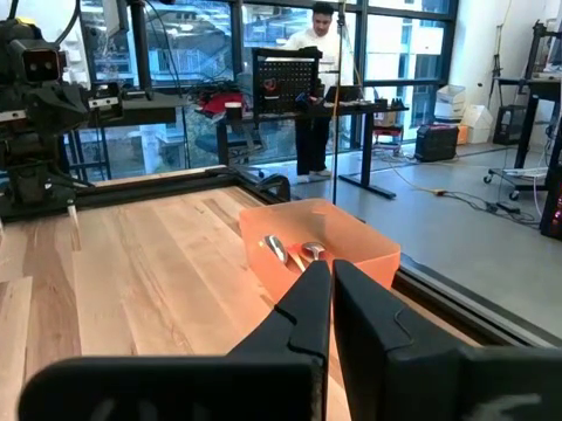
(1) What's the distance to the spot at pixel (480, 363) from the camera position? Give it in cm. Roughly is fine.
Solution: 4
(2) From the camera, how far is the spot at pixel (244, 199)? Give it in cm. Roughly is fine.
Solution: 74
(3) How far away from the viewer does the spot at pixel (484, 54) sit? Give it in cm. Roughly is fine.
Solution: 496
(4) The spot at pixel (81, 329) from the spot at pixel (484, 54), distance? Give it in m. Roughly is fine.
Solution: 5.87
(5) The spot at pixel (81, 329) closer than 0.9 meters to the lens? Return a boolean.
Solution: true
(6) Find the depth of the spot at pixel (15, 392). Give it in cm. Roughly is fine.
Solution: 31
